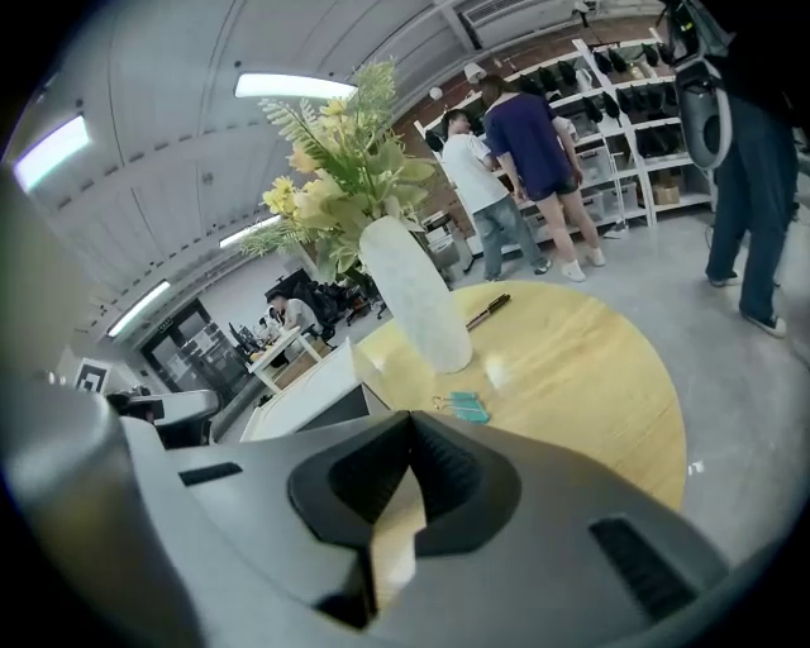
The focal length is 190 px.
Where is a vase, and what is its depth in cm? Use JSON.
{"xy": [415, 303], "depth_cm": 19.8}
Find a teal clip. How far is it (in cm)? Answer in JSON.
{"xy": [468, 405], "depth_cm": 18.7}
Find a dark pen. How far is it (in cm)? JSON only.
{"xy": [489, 310], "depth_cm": 30.5}
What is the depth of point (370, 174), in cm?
14.4
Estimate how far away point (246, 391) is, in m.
3.319
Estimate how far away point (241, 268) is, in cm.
382.9
